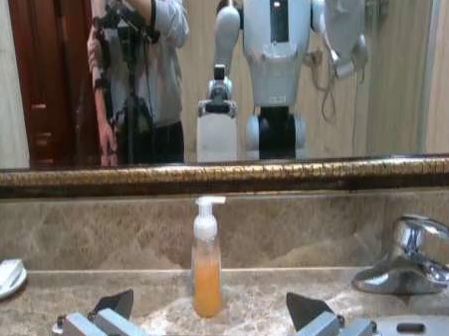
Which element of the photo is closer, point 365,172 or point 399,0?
point 365,172

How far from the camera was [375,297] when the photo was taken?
1.761 feet

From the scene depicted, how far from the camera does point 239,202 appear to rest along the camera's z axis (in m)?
0.585

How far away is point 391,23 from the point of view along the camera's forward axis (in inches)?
94.89

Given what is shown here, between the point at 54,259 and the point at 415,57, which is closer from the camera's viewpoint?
the point at 54,259

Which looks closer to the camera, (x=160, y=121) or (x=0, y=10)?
(x=0, y=10)

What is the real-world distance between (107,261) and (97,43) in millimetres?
943

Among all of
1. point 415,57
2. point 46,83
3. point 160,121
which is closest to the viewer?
point 160,121

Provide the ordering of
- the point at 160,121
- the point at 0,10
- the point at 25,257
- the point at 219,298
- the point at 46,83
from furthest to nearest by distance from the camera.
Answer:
the point at 46,83, the point at 160,121, the point at 0,10, the point at 25,257, the point at 219,298

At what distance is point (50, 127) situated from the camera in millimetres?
1694

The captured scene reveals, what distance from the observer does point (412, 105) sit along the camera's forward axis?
2186 mm

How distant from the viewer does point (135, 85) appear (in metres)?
1.376

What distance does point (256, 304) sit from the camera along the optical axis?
512 millimetres

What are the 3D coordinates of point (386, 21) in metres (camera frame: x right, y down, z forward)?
(1.134, -0.771, 2.459)

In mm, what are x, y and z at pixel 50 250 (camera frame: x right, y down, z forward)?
(-327, 116, 582)

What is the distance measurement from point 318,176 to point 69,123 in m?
1.523

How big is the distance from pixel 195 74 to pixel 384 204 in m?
2.236

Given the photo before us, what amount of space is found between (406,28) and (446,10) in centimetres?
32.5

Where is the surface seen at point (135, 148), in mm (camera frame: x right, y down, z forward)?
(-392, -63, 1396)

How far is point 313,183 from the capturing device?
23.44 inches

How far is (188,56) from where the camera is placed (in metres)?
2.583

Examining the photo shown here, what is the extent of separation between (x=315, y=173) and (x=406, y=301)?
8.04 inches

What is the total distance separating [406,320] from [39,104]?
175.9 centimetres
